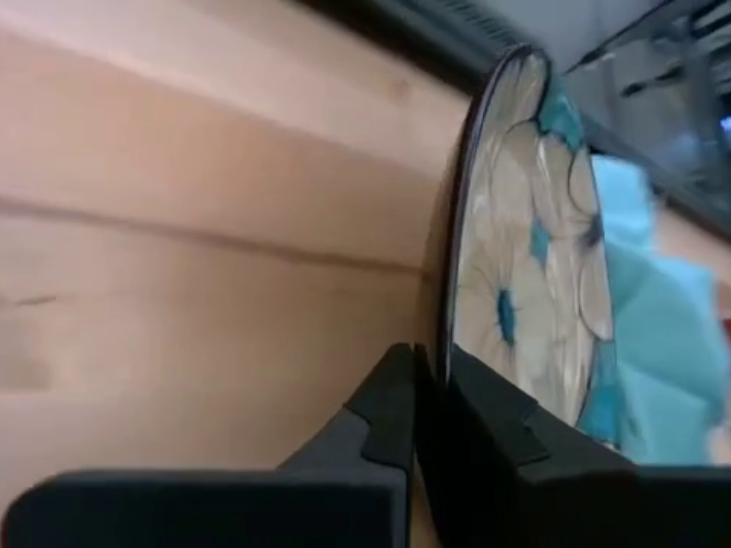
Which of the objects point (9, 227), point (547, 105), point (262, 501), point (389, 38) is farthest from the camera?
point (389, 38)

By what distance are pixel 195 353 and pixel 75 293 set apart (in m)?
0.034

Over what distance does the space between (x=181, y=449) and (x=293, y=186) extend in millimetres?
89

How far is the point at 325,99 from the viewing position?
0.186 meters

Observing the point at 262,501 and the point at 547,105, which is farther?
the point at 547,105

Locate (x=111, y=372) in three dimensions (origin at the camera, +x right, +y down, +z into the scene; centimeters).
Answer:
(-6.3, 2.4, 12.3)

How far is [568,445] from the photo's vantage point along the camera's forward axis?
61mm

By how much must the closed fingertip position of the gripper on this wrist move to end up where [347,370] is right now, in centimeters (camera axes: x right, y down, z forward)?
(-1.9, 1.3, 6.2)

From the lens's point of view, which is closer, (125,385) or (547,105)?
(125,385)

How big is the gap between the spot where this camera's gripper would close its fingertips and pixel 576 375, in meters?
0.095

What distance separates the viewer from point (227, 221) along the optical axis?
151 millimetres

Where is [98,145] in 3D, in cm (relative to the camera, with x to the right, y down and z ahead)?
(-7.0, -3.4, 13.1)

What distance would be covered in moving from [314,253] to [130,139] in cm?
6.5

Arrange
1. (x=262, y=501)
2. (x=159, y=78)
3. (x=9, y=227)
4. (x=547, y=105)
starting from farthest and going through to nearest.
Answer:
(x=547, y=105)
(x=159, y=78)
(x=9, y=227)
(x=262, y=501)

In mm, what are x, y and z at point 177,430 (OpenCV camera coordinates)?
(-50, 41, 131)

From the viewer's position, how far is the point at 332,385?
0.165 metres

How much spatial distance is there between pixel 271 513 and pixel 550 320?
0.502 ft

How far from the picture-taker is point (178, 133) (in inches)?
5.73

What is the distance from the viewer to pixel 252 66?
16.7 centimetres

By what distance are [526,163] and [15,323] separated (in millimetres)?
150

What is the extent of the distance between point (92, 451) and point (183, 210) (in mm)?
67

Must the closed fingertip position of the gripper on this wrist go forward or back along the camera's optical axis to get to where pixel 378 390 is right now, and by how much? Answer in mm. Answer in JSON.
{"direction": "back", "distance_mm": 30}

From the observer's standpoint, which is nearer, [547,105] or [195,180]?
[195,180]

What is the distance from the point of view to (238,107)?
16.1 cm

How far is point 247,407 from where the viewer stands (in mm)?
145

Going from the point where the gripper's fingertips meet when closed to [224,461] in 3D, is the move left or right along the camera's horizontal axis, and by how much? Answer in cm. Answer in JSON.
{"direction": "left", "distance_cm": 5.2}

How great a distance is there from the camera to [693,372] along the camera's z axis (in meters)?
0.269
